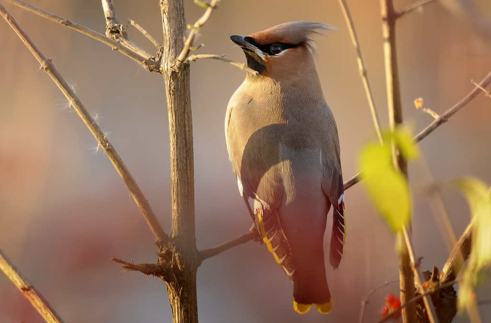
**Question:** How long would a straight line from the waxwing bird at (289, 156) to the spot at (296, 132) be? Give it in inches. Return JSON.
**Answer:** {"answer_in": 0.7}

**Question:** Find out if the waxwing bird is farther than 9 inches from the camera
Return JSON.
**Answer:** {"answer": true}

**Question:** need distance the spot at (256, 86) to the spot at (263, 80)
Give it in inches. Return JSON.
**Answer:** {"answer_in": 0.3}

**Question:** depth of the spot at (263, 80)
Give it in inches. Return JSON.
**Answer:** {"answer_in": 18.6}

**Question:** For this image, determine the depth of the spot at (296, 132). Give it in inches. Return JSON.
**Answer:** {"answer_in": 17.3}

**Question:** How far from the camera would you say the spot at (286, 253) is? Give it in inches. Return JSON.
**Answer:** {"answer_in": 16.2}

